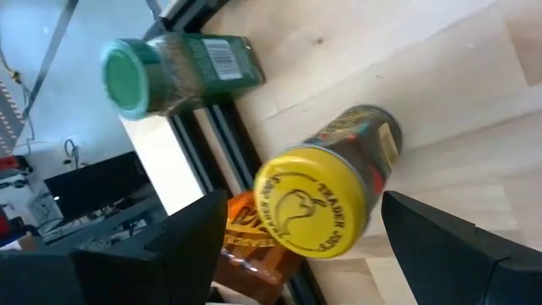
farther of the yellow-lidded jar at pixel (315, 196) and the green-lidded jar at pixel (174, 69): green-lidded jar
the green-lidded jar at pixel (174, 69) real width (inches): 1.8
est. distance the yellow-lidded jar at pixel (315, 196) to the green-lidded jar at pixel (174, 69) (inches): 4.4
